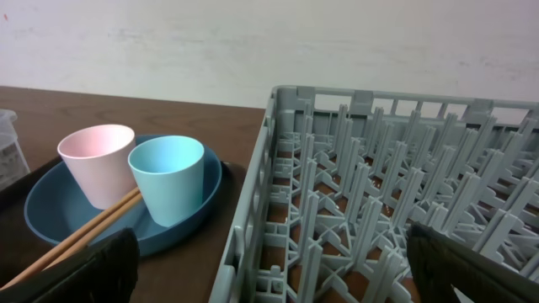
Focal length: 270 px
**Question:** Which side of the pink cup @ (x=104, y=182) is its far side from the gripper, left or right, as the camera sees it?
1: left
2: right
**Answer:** 1: left

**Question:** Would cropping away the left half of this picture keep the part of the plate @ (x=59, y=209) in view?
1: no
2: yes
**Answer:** 1: no

